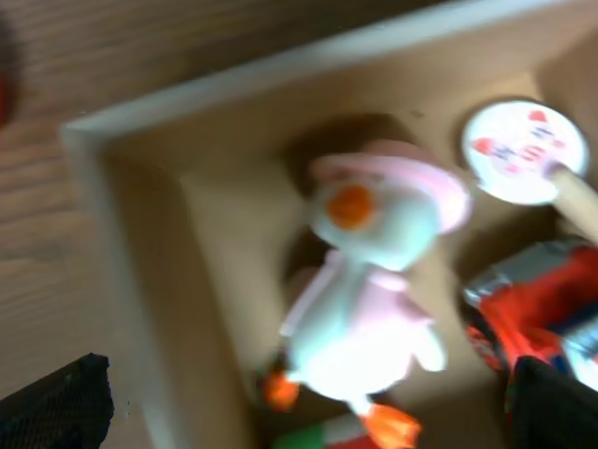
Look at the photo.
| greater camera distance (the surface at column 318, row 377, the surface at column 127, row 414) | the surface at column 127, row 414 |
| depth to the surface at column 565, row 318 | 6 in |
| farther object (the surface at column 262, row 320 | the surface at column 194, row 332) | the surface at column 262, row 320 |
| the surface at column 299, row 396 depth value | 8 in |
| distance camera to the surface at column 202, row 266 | 8 in |
